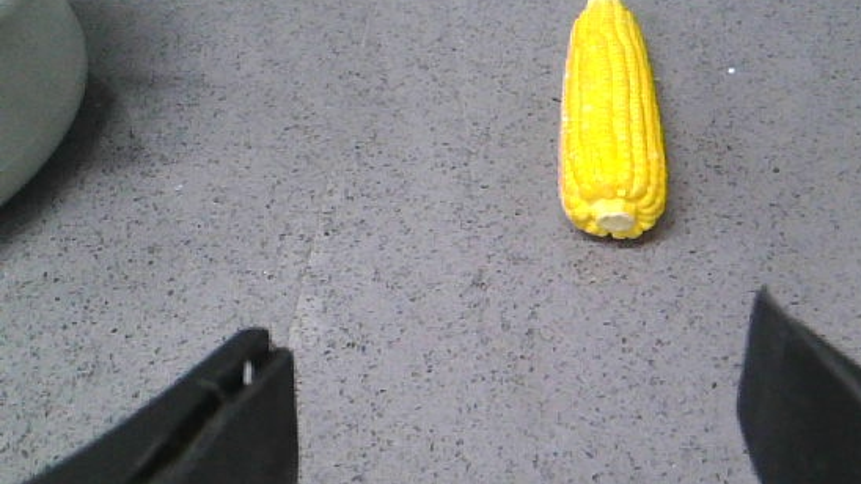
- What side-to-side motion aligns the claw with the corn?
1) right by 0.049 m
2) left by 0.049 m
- 1
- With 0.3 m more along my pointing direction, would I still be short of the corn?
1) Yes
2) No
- 2
